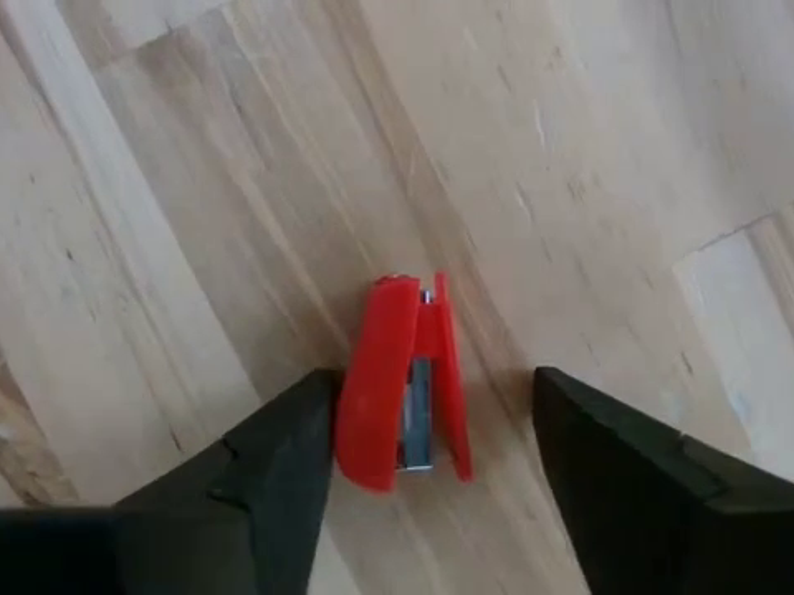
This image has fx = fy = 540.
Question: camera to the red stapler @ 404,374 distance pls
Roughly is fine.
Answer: 9 centimetres.

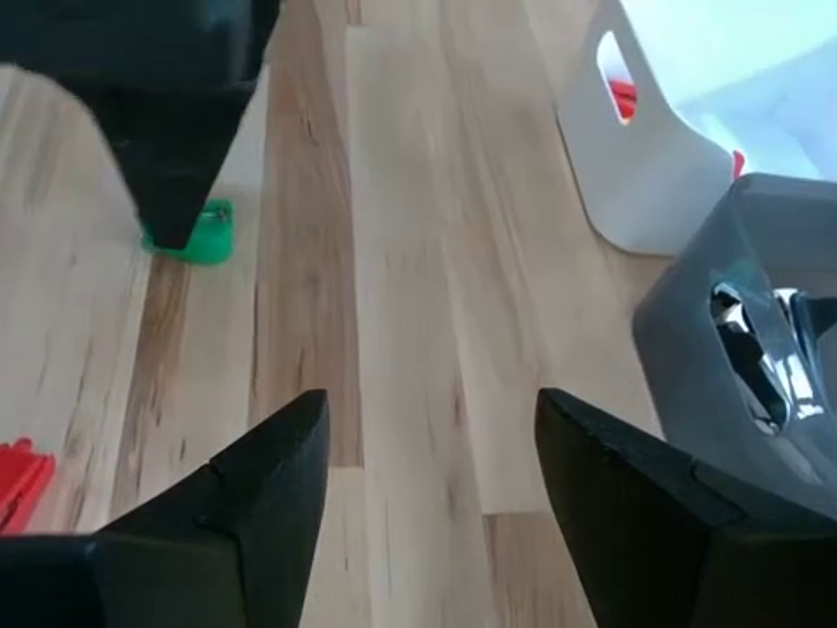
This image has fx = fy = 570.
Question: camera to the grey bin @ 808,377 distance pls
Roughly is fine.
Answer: 18 centimetres.

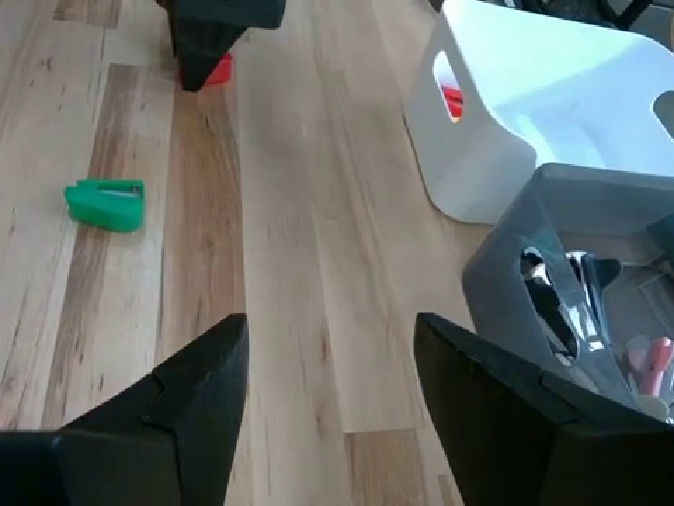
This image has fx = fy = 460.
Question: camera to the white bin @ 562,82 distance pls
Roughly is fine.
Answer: 37 centimetres.

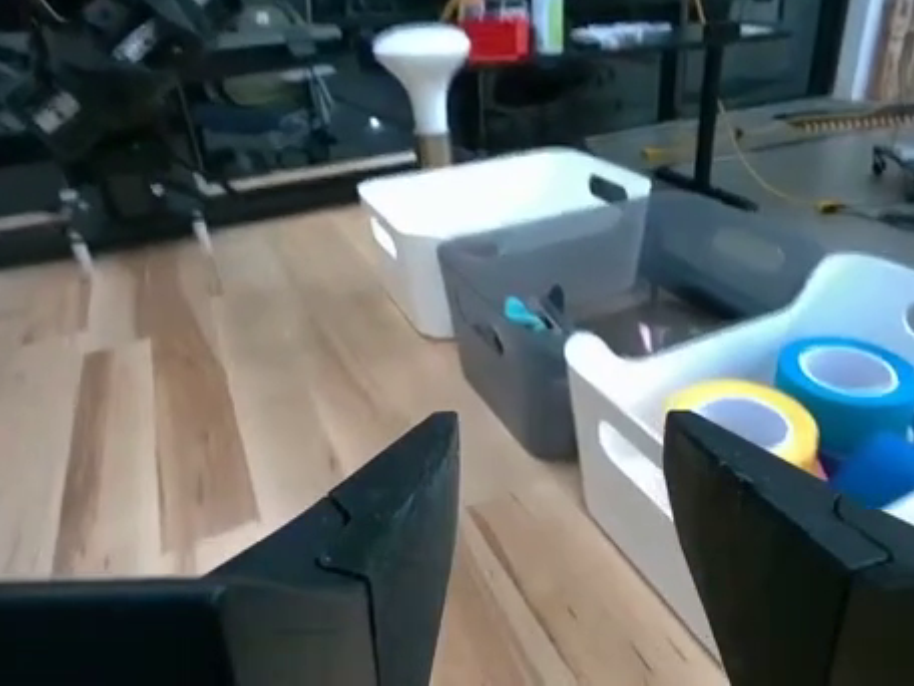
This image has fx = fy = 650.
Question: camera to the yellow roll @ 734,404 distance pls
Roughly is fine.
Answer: 28 centimetres.

